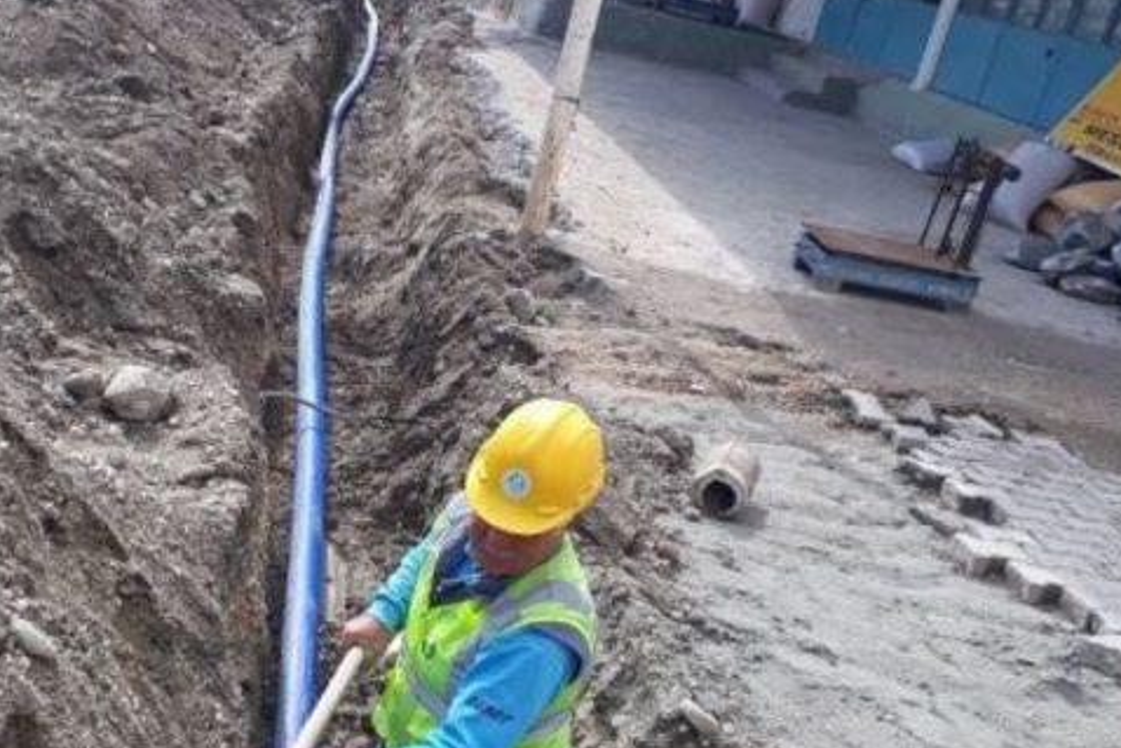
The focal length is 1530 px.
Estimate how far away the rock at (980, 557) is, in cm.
570.7
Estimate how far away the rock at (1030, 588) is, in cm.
555.5
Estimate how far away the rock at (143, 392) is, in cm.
560.9
